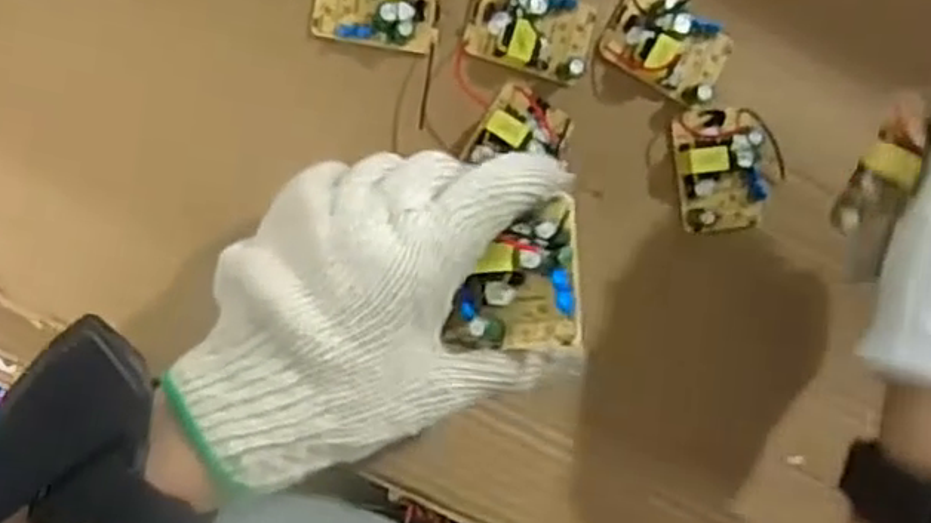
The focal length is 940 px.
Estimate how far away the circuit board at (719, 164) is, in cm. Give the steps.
Edges: (716, 108), (716, 234)
True span ≈ 5.4 cm
Span in the image = 234 - 108 = 126 px
Depth = focal length · true span / span in the image = 940 · 5.4 / 126 = 40.3 cm
